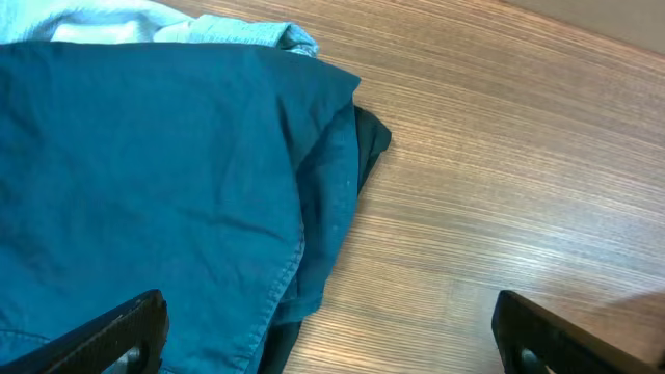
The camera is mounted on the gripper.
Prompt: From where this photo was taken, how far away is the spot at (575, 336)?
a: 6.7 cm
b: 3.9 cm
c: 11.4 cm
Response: a

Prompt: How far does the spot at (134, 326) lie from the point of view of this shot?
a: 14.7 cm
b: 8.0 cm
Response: b

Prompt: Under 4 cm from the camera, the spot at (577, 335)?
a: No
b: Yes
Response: a

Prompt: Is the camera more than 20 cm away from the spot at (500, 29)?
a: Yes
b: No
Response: a

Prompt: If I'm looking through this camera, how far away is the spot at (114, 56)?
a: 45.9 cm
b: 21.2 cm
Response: b

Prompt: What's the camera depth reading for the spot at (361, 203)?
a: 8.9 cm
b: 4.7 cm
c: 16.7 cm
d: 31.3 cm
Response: d

